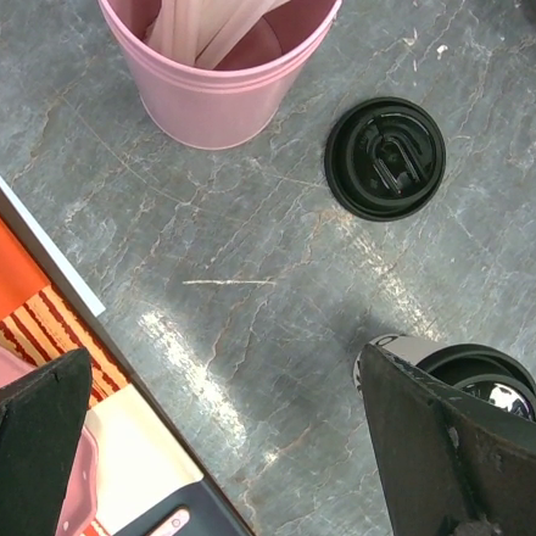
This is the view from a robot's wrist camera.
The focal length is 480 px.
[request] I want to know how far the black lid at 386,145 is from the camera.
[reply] 34 centimetres
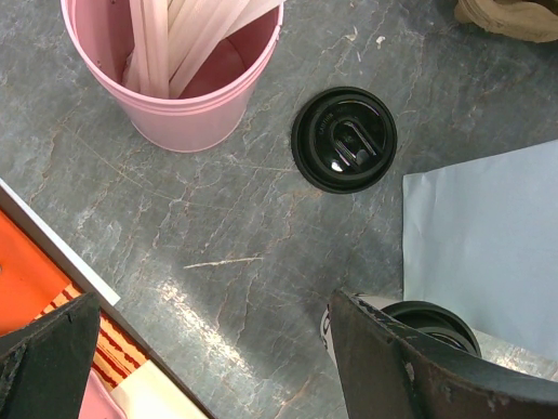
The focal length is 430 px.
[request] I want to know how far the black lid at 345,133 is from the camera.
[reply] 35 centimetres
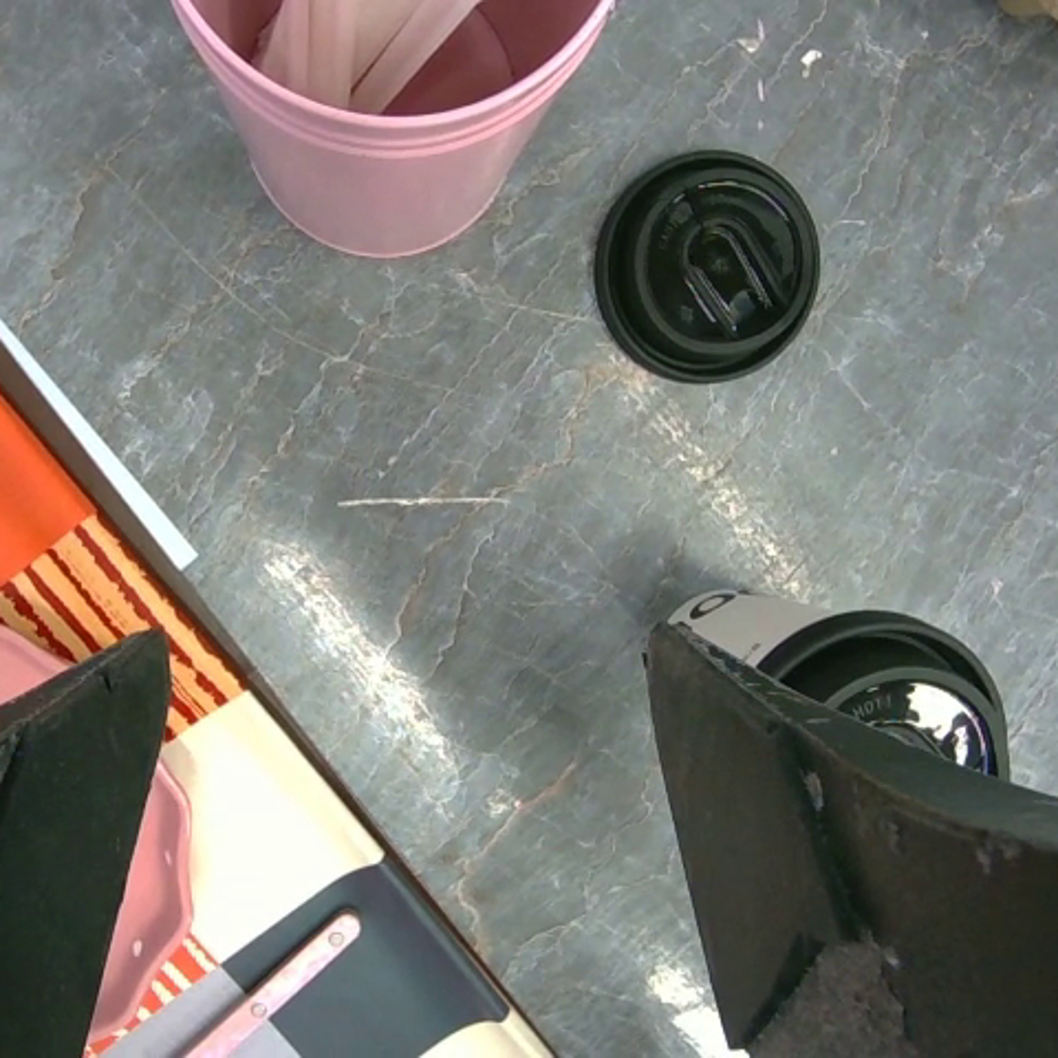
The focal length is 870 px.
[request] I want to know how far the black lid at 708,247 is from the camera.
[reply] 33 centimetres
